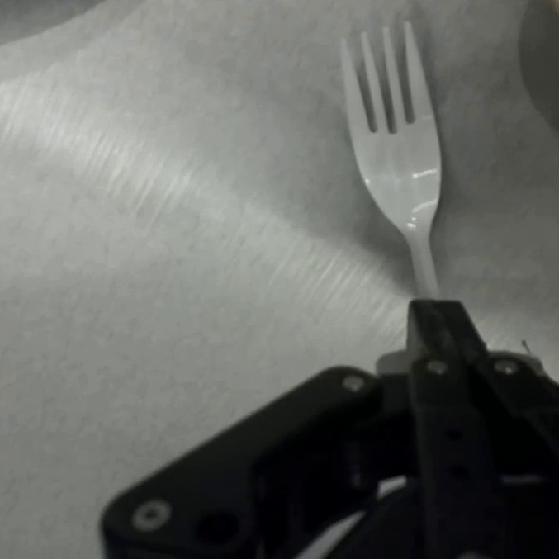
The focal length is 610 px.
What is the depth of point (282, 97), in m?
0.167
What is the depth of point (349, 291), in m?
0.188
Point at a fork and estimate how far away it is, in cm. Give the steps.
Pixel: (397, 149)
Opposite edges: (360, 174), (439, 156)
Span in pixels = √((439 - 360)² + (174 - 156)²) = 81 px
True span ≈ 2.3 cm
Depth = focal length × true span / span in pixels = 610 × 2.3 / 81 = 17.3 cm
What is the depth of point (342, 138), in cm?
17.1
